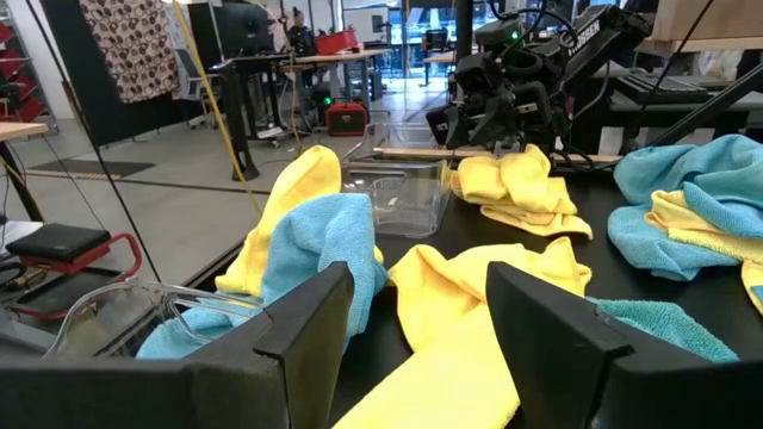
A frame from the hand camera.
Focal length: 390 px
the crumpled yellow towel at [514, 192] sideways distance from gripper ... Right: 158 mm.
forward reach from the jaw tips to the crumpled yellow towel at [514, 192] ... 391 mm.
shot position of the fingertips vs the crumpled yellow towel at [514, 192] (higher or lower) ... Lower.
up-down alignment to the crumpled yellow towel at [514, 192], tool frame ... Down: 85 mm.
